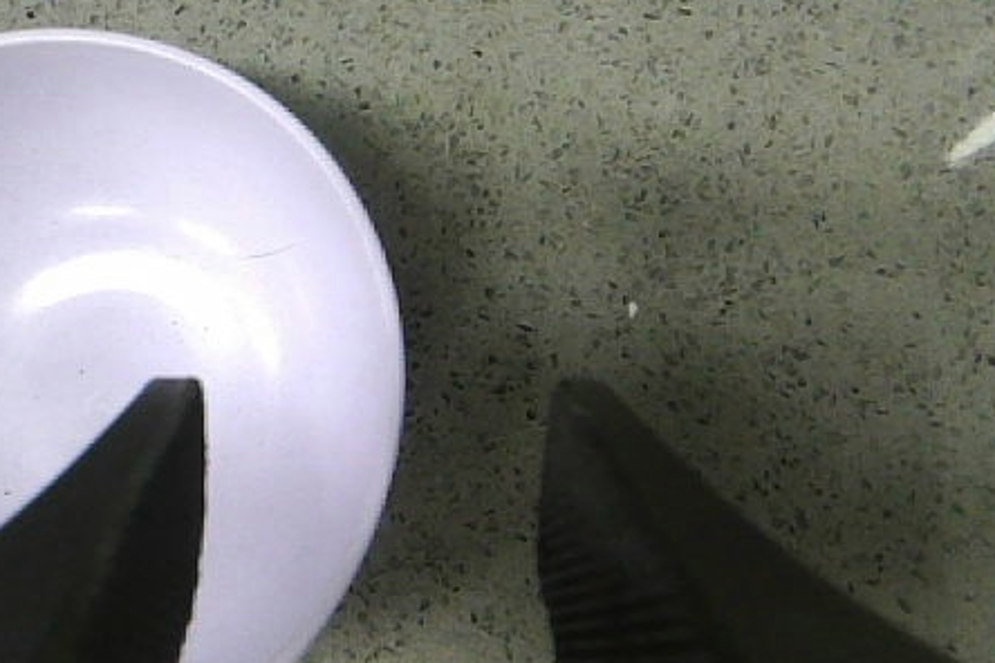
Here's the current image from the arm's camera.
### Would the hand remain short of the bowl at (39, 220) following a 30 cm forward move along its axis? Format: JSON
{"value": false}

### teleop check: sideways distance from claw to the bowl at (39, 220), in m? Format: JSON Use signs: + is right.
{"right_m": -0.074}

